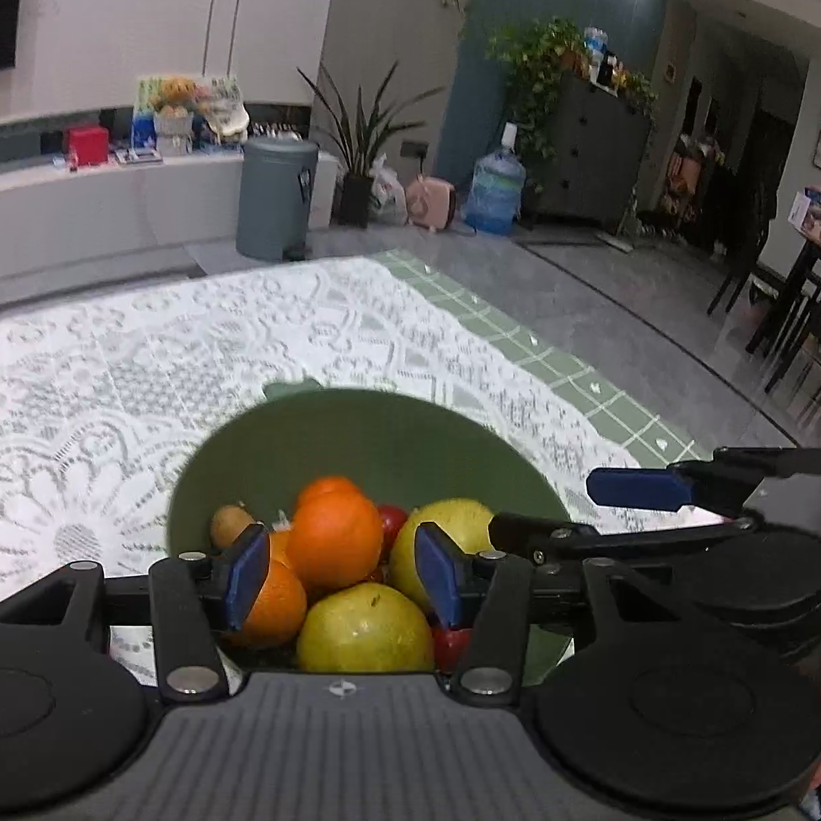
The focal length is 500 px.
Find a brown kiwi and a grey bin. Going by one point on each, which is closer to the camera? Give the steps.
Brown kiwi: pixel (229, 517), depth ≈ 24.8 cm
Grey bin: pixel (277, 166), depth ≈ 143.7 cm
Comparison: 24.8 < 143.7
Answer: brown kiwi
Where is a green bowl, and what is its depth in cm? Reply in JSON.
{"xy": [411, 453], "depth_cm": 30.7}
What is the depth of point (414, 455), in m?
0.307
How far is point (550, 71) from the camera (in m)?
2.009
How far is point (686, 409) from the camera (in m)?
1.372
